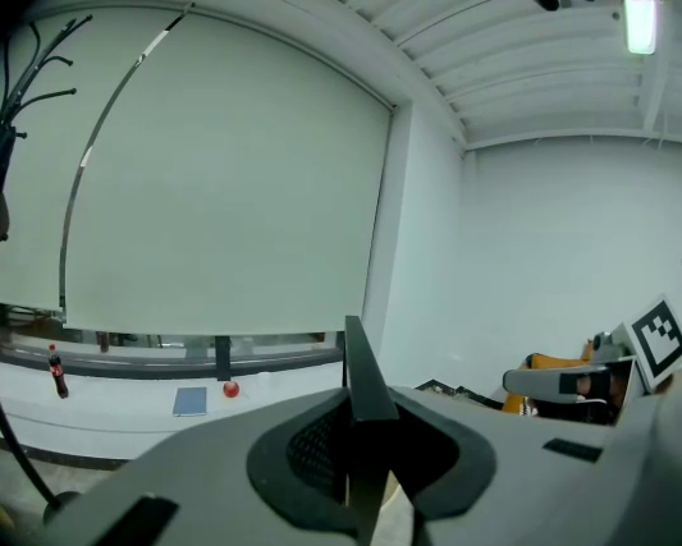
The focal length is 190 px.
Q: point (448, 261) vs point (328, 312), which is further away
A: That's point (448, 261).
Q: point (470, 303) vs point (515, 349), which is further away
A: That's point (470, 303).
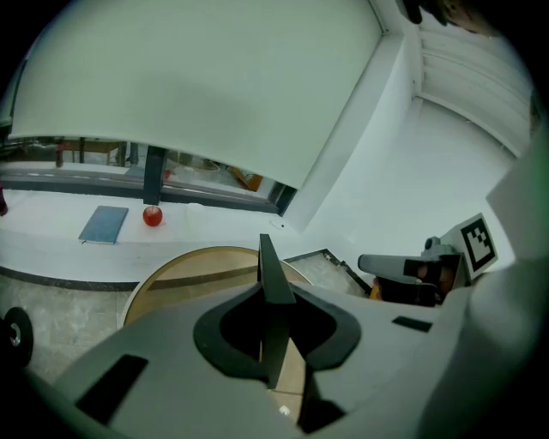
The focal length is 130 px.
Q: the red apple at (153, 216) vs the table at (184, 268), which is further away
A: That's the red apple.
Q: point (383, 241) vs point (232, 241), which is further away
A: That's point (383, 241).
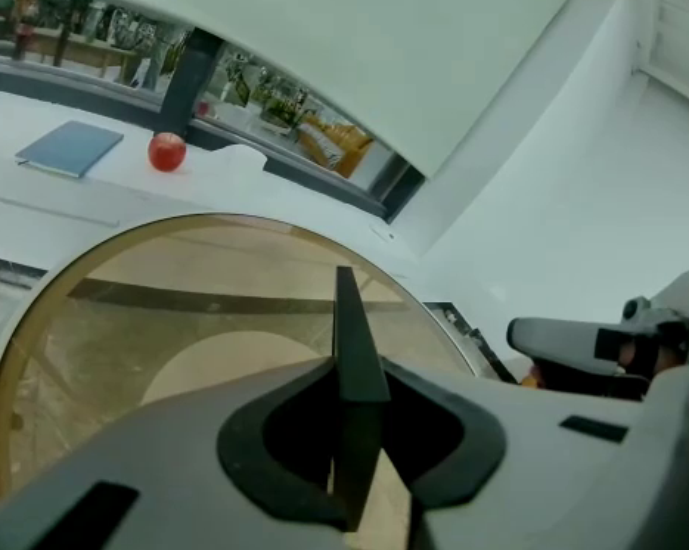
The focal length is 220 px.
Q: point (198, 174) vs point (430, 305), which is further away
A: That's point (430, 305).
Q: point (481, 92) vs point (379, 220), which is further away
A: That's point (379, 220).
